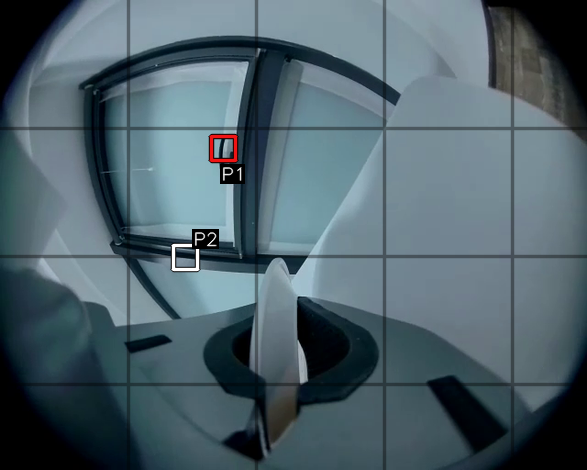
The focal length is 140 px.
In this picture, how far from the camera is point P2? It's about 57.0 centimeters away.
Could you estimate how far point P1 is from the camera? The depth is 41.1 centimeters.
